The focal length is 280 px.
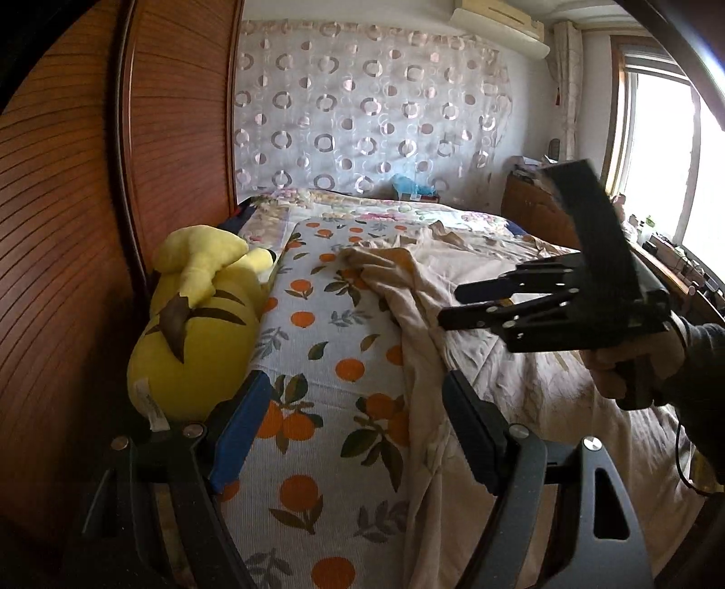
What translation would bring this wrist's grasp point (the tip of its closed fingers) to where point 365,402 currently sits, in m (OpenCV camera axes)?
(0.006, 0.026, 0.037)

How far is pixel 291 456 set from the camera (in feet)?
0.433

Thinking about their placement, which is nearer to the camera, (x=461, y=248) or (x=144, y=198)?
(x=461, y=248)

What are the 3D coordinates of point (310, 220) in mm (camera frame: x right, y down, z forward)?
(-70, -127, 410)

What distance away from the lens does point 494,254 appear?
373mm

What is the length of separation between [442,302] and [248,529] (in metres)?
0.230

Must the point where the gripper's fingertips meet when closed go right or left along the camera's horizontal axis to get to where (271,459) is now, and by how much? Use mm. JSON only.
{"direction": "left", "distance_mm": 45}

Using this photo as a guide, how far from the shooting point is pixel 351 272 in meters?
0.296

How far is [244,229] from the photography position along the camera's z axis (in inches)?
33.63

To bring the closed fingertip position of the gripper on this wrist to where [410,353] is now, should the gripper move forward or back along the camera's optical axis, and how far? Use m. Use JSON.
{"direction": "forward", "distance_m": 0.071}

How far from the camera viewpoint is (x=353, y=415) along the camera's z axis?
0.159m

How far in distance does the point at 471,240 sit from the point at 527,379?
0.280 m

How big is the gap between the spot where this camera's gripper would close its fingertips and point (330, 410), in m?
0.044

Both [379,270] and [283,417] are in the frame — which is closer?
[283,417]

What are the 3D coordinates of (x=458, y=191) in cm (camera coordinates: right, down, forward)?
(82.8, -91.1, 201.9)

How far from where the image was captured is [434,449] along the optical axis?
0.134m

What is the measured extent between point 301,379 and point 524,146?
259.3cm

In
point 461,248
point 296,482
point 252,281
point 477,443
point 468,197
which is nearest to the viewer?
point 477,443

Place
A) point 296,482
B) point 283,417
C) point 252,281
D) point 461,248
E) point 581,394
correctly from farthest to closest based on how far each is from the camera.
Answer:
point 252,281 → point 461,248 → point 581,394 → point 283,417 → point 296,482

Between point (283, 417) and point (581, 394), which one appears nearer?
point (283, 417)

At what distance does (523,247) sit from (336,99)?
1809 millimetres

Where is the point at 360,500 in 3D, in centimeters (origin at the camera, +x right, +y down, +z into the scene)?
(0.2, 9.8, 11.6)

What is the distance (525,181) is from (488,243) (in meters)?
1.977

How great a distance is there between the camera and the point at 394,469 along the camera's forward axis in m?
0.131

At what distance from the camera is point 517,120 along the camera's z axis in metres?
1.643

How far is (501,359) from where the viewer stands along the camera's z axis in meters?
0.200

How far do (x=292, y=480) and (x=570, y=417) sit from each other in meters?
0.200
